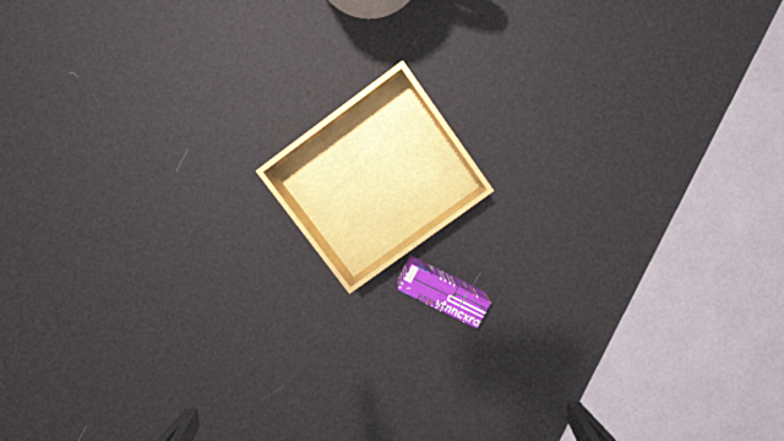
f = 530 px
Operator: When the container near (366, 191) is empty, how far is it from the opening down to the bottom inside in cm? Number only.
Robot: 2.7
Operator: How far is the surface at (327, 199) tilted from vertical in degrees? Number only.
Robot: 90
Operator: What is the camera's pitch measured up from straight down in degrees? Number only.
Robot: 8
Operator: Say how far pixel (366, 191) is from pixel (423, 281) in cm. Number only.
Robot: 6.7
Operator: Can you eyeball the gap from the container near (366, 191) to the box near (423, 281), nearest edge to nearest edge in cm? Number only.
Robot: 0.8
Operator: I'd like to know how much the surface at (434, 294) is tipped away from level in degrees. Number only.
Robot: 0
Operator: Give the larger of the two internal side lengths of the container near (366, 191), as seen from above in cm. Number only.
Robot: 10.0
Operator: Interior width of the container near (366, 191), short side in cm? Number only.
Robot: 8.5
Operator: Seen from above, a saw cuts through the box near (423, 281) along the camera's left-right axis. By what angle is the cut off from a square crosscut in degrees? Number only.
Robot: 64
